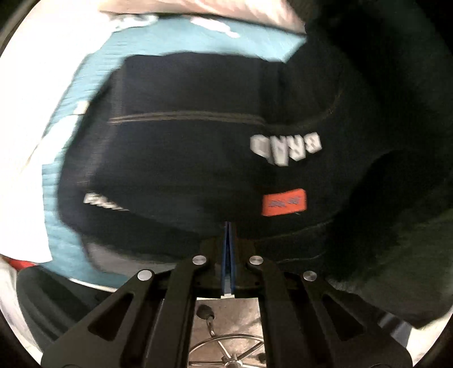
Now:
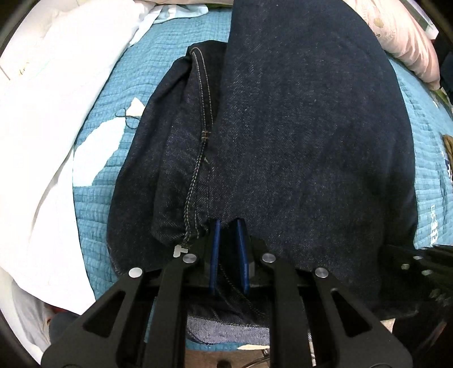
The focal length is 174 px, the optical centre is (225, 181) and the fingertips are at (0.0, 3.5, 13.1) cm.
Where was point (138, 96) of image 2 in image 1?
[86, 98]
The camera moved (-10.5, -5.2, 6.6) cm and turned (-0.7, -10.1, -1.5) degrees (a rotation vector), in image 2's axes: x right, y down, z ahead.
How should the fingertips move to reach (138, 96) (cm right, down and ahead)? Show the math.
Same point in image 1: (86, 98)
Lens distortion: too large to triangulate
Depth ≈ 22.8 cm
Right of the camera ≈ -13.9 cm
Down from the camera ≈ -13.6 cm
From the fingertips = (right, down, depth) − fingertips = (-13.9, -13.6, 22.8) − (0.0, 3.5, 13.1) = (-13.9, -17.1, 9.7) cm
Between the fingers? no
